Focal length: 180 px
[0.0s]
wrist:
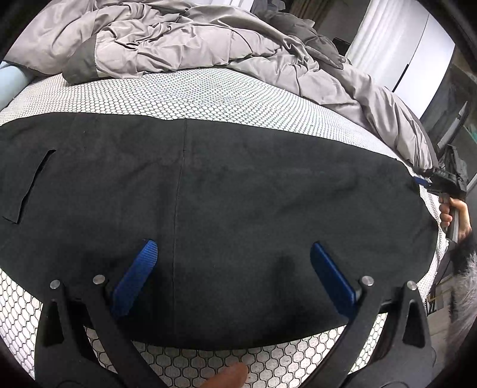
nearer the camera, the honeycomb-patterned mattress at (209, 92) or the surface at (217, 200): The surface at (217, 200).
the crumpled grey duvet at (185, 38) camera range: 39.5 cm.
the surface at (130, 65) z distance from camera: 32.6 cm.
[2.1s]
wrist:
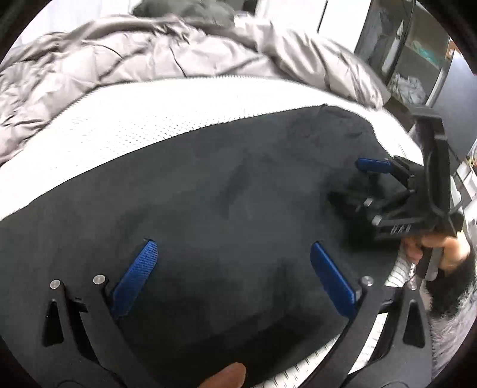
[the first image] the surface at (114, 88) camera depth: 28.8 cm.
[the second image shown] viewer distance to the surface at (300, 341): 11.1 cm.
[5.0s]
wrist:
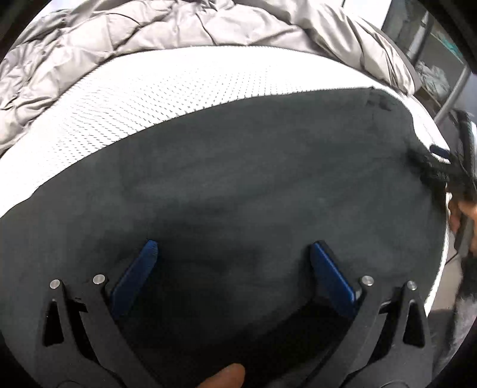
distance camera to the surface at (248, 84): 25.6 cm.
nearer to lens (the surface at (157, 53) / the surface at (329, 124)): The surface at (329, 124).
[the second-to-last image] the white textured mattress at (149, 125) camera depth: 28.3 cm.
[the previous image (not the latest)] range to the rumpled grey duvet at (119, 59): 36.3 cm.
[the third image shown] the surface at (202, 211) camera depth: 13.0 cm.
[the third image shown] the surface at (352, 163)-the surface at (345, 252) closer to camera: The surface at (345, 252).
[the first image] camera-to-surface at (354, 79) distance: 51.7 cm.
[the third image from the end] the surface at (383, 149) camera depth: 51.6 cm.
